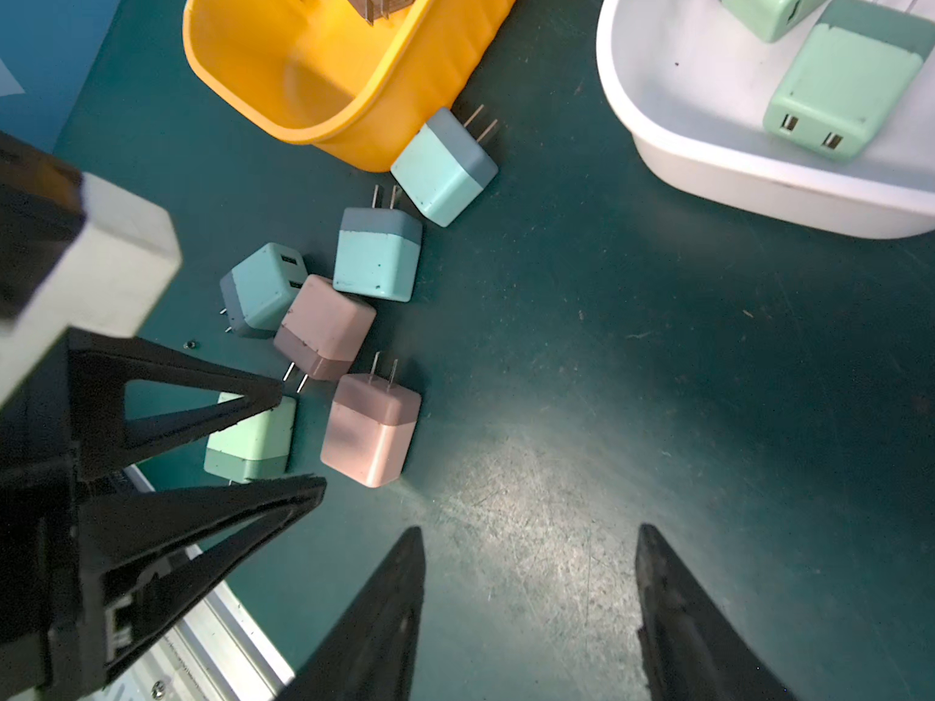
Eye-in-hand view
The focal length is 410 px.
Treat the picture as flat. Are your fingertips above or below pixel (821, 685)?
Above
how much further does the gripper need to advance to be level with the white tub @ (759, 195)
10.6 cm
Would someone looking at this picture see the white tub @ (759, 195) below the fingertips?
No
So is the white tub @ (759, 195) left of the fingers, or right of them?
Right
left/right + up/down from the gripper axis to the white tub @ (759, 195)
8.9 cm right / 5.9 cm up
